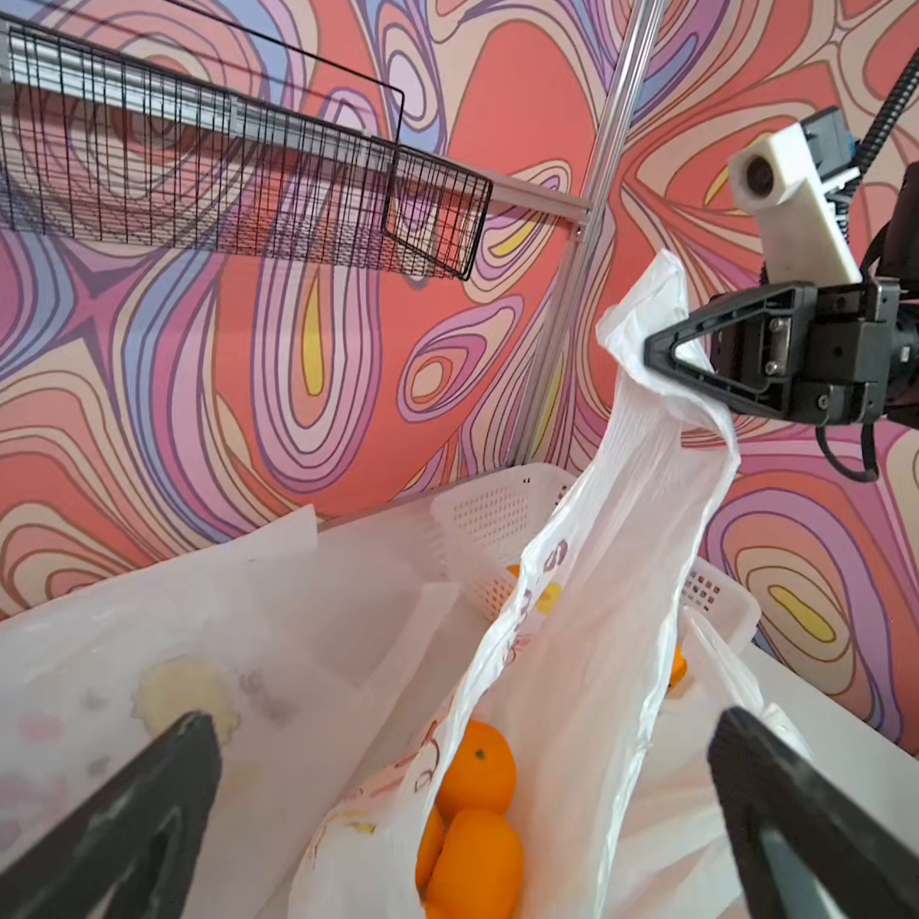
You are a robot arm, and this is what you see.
Q: I want to know the distance between the gripper fingertips and the orange at <482, 859>.
A: It's 34.4 centimeters.
